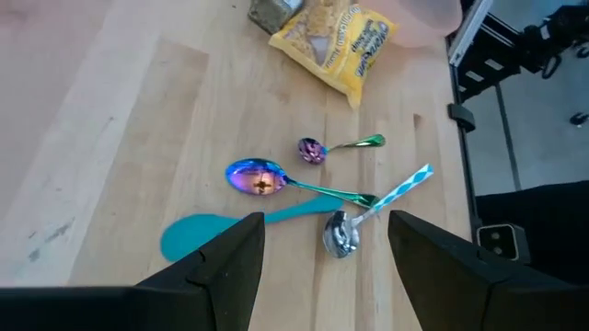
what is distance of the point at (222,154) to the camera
approx. 27.6 centimetres
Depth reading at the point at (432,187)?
approx. 38.6 centimetres
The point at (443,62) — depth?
approx. 49.9 centimetres
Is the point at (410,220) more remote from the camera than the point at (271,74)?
no
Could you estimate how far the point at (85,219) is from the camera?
approx. 21.4 centimetres
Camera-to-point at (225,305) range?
approx. 6.7 centimetres
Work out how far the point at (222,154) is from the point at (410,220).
approx. 21.2 centimetres
